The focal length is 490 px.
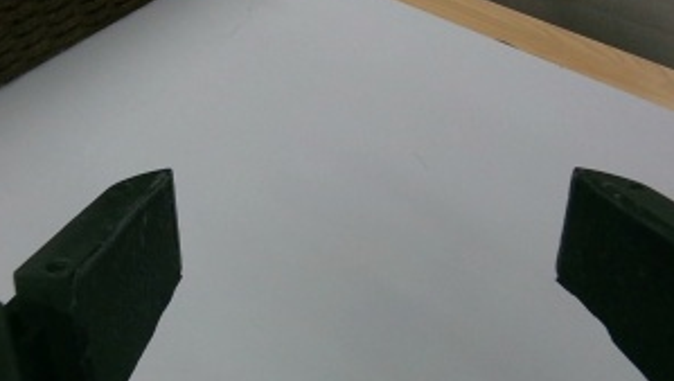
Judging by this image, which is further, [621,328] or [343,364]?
[343,364]

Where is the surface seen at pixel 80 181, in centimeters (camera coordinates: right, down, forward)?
(-15.3, -0.5, 28.6)

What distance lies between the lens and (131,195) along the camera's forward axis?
0.276 feet

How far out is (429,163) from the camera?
0.320m

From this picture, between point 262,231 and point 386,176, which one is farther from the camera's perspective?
point 386,176

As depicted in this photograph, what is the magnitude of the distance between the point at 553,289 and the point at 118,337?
0.819 ft

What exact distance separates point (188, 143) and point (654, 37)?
5.672ft

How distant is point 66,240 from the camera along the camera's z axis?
7.2cm

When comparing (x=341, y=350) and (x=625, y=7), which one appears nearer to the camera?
(x=341, y=350)

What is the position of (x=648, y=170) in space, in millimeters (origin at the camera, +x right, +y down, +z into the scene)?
(210, -14, 334)

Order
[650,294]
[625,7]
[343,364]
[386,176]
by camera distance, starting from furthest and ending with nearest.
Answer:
[625,7] > [386,176] > [343,364] > [650,294]

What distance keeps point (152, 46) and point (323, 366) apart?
0.273 metres

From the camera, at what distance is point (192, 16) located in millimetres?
398

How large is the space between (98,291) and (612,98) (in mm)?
403

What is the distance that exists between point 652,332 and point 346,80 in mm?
307

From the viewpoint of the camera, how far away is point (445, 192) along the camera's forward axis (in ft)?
1.005

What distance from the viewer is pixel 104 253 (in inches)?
2.77

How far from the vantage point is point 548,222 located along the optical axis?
300 millimetres

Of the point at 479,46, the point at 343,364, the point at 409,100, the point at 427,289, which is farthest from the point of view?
the point at 479,46

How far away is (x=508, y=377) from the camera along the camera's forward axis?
0.239 meters

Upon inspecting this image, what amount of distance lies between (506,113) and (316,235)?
17.5 centimetres

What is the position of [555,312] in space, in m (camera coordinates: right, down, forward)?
(0.115, 0.064, 0.263)

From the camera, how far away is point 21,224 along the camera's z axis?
0.871ft
